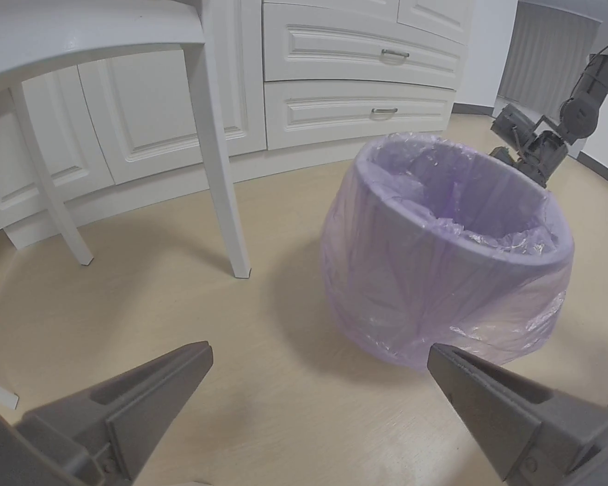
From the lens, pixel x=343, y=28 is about 46.3 centimetres away.
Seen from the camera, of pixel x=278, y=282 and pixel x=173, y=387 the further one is pixel x=278, y=282.
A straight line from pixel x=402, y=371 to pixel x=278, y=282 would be 24.0 centimetres long.
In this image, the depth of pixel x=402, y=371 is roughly 29.4 centimetres.
